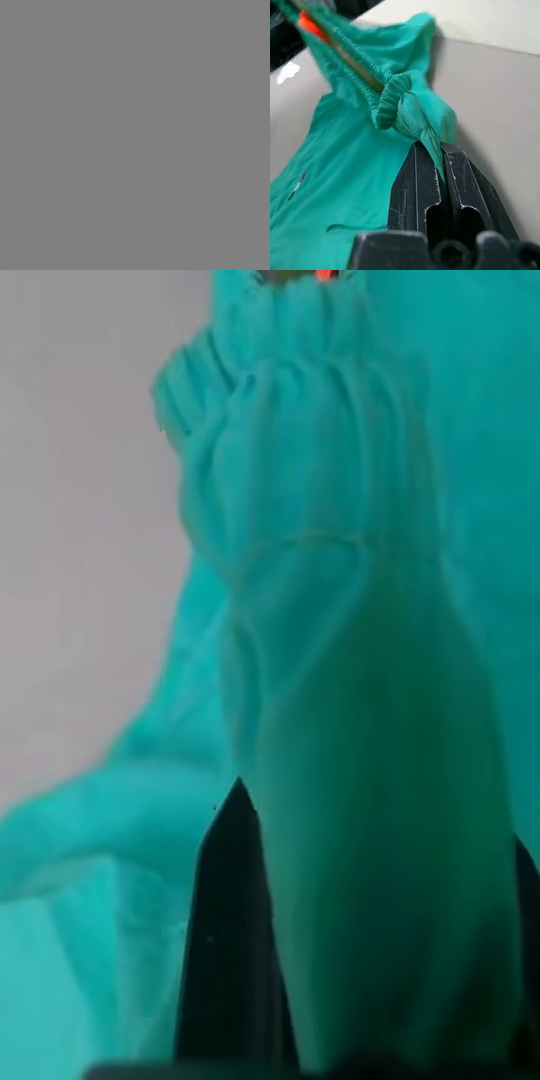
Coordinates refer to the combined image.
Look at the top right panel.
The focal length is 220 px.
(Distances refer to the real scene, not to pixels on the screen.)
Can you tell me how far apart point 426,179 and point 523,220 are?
0.127 m

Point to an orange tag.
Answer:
[310,25]

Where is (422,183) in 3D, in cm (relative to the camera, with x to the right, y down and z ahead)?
(0.5, 1.4, 6.2)

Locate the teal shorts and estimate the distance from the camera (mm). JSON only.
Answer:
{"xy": [346, 152], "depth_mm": 249}

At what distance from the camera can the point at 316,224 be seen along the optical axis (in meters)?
0.207

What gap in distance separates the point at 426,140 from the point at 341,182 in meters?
0.175

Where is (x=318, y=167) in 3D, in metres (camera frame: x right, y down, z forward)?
(-0.096, 0.036, 0.251)

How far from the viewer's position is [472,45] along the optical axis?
0.326m

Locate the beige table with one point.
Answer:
[527,106]

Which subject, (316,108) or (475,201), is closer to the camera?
(475,201)

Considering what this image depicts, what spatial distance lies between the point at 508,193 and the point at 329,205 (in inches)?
6.37

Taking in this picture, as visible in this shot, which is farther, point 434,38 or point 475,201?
point 434,38

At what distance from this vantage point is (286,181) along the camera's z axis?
26.3 cm

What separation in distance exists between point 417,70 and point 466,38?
12.7 centimetres

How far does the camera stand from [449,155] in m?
0.071

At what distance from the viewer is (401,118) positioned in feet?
0.309

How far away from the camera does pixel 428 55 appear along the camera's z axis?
0.320 m

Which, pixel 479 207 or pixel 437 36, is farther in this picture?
pixel 437 36

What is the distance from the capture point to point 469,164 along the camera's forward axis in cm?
6.8

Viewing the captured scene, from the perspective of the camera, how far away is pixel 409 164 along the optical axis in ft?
0.226
